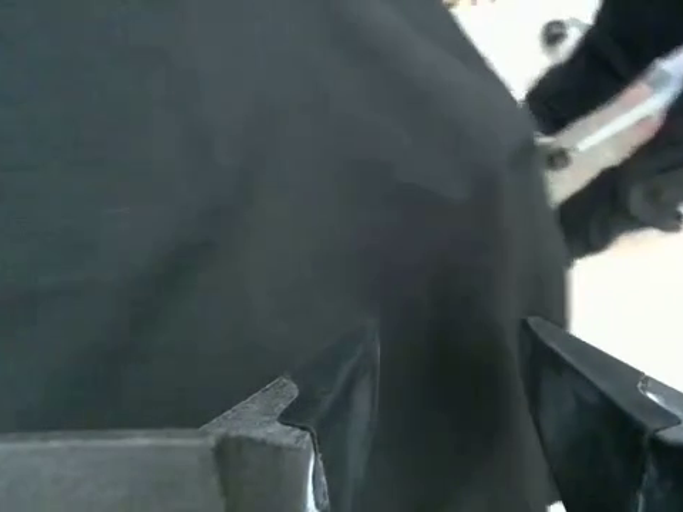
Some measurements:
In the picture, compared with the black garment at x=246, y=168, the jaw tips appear lower.
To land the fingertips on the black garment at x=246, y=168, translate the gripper 6.0 centimetres to the left, 3.4 centimetres up and 4.7 centimetres forward.
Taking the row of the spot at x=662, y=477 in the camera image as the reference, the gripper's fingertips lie above it.
